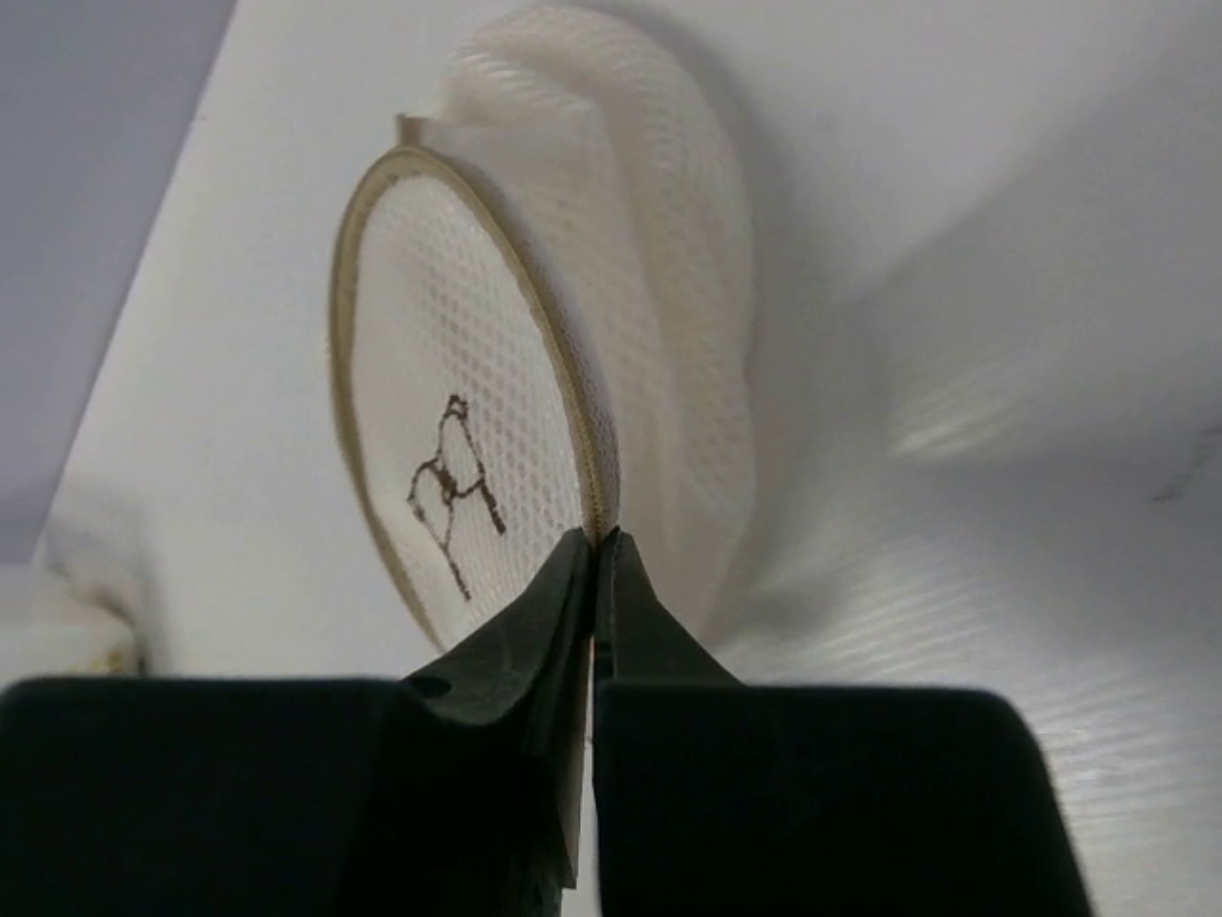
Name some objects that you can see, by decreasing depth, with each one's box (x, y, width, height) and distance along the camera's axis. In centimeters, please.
- white object: [0, 565, 139, 123], 50.5 cm
- white object: [332, 8, 422, 638], 16.4 cm

